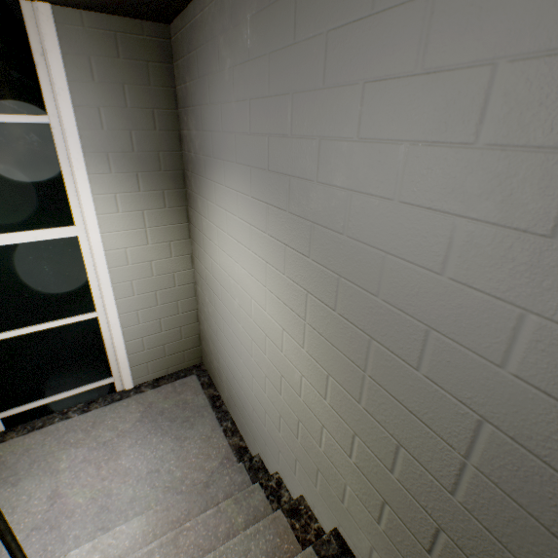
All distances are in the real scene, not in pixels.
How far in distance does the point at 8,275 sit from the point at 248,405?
2.32 m

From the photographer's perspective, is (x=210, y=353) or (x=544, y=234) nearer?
(x=544, y=234)

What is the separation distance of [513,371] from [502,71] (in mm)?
666

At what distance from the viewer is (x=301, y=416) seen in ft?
5.88

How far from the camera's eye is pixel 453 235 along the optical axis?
803 millimetres

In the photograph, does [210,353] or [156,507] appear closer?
[156,507]

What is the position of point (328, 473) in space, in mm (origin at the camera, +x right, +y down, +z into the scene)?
(254, 1001, 1657)

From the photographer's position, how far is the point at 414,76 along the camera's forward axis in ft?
2.60

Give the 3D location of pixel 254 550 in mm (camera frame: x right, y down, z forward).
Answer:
(-134, 1465, 1752)

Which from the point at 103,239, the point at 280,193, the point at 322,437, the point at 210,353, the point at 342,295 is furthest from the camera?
the point at 210,353

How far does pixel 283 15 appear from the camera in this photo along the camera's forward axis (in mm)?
1179

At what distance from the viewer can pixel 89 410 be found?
317cm

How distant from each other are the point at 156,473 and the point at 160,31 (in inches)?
140

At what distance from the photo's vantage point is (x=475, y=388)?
85 cm

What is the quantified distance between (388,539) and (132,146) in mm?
3013

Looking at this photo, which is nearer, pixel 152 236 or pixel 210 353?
pixel 152 236

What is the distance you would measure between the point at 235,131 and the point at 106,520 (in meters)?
2.84

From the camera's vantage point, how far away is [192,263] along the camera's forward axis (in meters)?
3.25

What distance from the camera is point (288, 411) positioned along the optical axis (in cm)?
193

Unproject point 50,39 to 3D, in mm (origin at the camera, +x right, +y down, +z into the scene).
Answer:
(-1564, -1638, 2043)

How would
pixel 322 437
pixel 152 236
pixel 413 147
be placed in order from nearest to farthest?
pixel 413 147
pixel 322 437
pixel 152 236

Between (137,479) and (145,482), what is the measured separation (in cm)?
7

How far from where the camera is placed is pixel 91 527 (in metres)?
2.28
